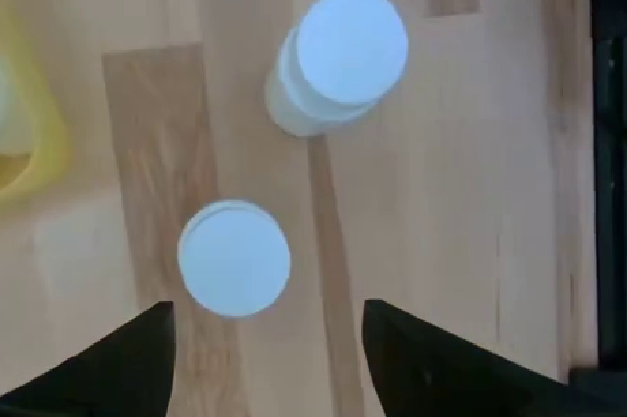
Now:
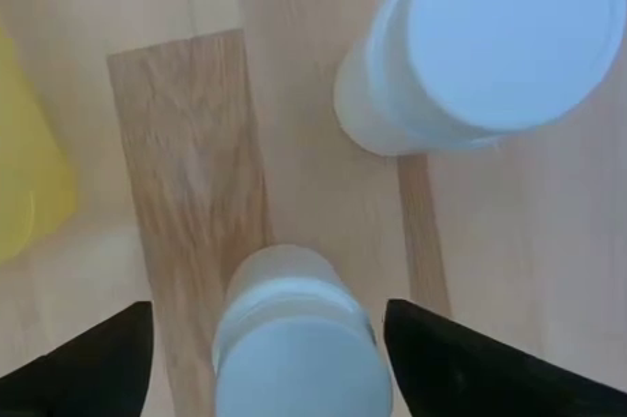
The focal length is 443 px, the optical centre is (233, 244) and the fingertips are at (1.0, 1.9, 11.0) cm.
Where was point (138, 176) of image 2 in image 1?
[121, 146]
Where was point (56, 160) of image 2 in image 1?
[63, 126]
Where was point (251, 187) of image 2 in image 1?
[205, 157]
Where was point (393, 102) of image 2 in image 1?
[297, 93]
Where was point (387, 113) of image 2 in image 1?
[294, 100]
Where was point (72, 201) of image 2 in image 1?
[68, 161]
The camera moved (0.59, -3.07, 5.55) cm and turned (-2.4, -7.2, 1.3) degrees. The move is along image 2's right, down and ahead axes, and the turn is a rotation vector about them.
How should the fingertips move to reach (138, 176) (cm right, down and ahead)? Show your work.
In image 1: (121, 146)
Lens distortion: small
Corrected for the turn = (121, 146) rotated by (2.4, 7.2, -1.3) degrees = (176, 131)
Parallax in y = 131 − 176 = -45 px
Pixels from centre = 131 − 244 = -113 px
Depth = (focal length × move down − pixels from centre × move ahead) / parallax = (443 × (-3.07) − (-113) × 5.55) / (-45) = (-1360.01 − (-627.15)) / (-45) = -732.86 / (-45) = 16.3 cm
Right of the camera = (x − centre x) × depth / focal length = (138 − 233) × 16.3 / 443 = -3.5 cm
Down from the camera = (y − centre y) × depth / focal length = (176 − 244) × 16.3 / 443 = -2.5 cm
From the fingertips = (right, down, depth) − fingertips = (-3.5, -2.5, 16.3) − (1.0, 1.9, 11.0) = (-4.5, -4.4, 5.3) cm
If I closed now, would that point be between the fingertips? no
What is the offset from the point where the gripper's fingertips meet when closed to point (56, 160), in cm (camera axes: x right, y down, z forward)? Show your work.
In image 1: (63, 126)
Lens distortion: small
Corrected for the turn = (63, 126) rotated by (2.4, 7.2, -1.3) degrees = (120, 114)
Parallax in x = 120 − 56 = 64 px
Pixels from centre = 120 − 233 = -113 px
Depth = (focal length × move right − pixels from centre × move ahead) / parallax = (443 × 0.59 − (-113) × 5.55) / 64 = (261.37 − (-627.15)) / 64 = 888.52 / 64 = 13.9 cm
Right of the camera = (x − centre x) × depth / focal length = (56 − 233) × 13.9 / 443 = -5.6 cm
Down from the camera = (y − centre y) × depth / focal length = (160 − 244) × 13.9 / 443 = -2.6 cm
From the fingertips = (right, down, depth) − fingertips = (-5.6, -2.6, 13.9) − (1.0, 1.9, 11.0) = (-6.6, -4.5, 2.9) cm
If I closed now, would that point be between the fingertips? no
